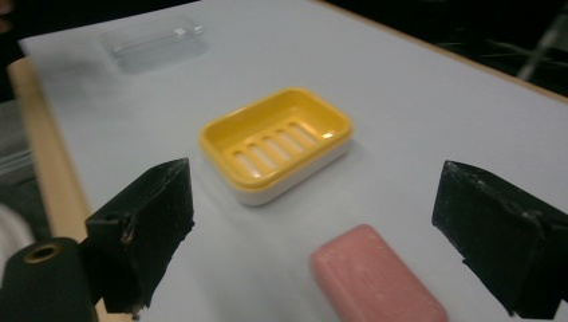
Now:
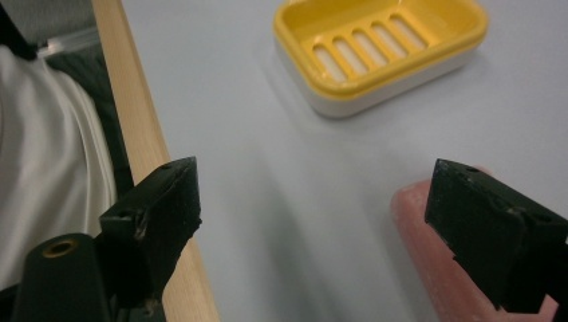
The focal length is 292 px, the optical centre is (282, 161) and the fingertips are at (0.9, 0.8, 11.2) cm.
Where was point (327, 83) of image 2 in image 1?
[247, 179]
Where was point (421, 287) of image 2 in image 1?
out of view
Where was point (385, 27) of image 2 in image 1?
[286, 132]
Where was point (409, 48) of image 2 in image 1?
[305, 145]
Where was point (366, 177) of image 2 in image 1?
[287, 249]
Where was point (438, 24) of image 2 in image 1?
[322, 126]
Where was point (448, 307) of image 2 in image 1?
out of view
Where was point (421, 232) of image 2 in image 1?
[331, 283]
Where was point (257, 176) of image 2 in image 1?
[198, 263]
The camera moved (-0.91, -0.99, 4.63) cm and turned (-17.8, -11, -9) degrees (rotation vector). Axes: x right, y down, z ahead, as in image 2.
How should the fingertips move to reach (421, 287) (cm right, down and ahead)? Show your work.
Same point in image 1: out of view, so can't triangulate
Depth by eye ≈ 15.5 cm
Right of the camera = (x − centre x) × depth / focal length = (421 − 282) × 15.5 / 292 = 7.4 cm
Down from the camera = (y − centre y) × depth / focal length = (287 − 161) × 15.5 / 292 = 6.7 cm
From the fingertips = (right, down, depth) − fingertips = (7.4, 6.7, 15.5) − (0.9, 0.8, 11.2) = (6.5, 5.9, 4.3) cm
Would the fingertips close on that exact spot? no
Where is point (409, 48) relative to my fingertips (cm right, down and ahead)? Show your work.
Same point in image 1: (305, 145)
Lens distortion: small
Corrected for the turn = (305, 145) rotated by (17.8, 11, 9) degrees = (377, 56)
Parallax in x = 377 − 409 = -32 px
Pixels from centre = 377 − 282 = 95 px
Depth = (focal length × move right − pixels from centre × move ahead) / parallax = (292 × (-0.91) − 95 × 4.63) / (-32) = (-265.72 − 439.85) / (-32) = -705.57 / (-32) = 22.0 cm
Right of the camera = (x − centre x) × depth / focal length = (409 − 282) × 22.0 / 292 = 9.6 cm
Down from the camera = (y − centre y) × depth / focal length = (48 − 161) × 22.0 / 292 = -8.5 cm
From the fingertips = (right, down, depth) − fingertips = (9.6, -8.5, 22.0) − (0.9, 0.8, 11.2) = (8.7, -9.3, 10.8) cm
Would the fingertips close on that exact spot? no
